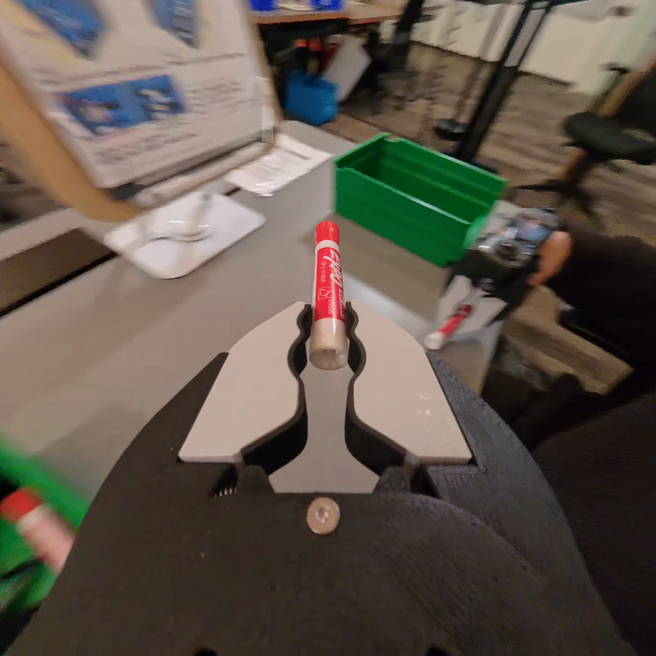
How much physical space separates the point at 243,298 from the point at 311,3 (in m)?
3.101

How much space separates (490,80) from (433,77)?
283.5 cm

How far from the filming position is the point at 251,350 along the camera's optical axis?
0.316ft

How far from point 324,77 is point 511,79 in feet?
6.279

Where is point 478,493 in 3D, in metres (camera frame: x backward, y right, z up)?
(-0.057, 0.031, -0.034)

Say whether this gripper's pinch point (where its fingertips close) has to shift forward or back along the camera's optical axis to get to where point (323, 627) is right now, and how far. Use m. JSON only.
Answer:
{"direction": "back", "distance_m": 0.106}

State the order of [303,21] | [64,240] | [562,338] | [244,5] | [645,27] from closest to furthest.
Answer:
[244,5], [64,240], [562,338], [303,21], [645,27]

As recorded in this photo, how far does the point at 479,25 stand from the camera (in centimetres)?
451.9

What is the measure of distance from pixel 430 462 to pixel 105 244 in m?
0.586

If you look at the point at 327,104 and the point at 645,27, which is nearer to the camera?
the point at 327,104

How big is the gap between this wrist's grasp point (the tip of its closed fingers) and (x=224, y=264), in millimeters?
379

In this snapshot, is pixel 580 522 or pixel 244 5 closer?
pixel 580 522

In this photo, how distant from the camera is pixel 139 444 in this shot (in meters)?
0.066

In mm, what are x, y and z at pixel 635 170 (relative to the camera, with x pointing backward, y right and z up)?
(-2904, 3246, 1660)

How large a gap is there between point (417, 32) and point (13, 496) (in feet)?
22.894

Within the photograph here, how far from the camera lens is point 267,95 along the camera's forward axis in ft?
1.368

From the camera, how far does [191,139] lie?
1.128ft

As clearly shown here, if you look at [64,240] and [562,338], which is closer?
[64,240]

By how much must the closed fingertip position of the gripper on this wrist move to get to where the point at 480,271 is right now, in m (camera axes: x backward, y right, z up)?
(-0.199, 0.193, 0.062)

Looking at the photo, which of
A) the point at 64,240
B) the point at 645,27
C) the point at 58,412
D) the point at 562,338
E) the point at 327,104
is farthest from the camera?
the point at 645,27

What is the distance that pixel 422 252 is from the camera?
52.6cm

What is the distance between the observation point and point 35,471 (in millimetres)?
190

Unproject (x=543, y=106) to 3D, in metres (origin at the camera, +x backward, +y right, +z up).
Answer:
(-3.901, 3.058, 3.141)

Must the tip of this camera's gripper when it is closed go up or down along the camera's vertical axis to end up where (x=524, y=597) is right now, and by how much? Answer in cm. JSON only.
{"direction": "down", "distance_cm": 4.9}

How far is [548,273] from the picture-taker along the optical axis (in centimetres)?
33.6

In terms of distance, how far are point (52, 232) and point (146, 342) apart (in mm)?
302

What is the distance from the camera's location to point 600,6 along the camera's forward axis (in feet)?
12.057
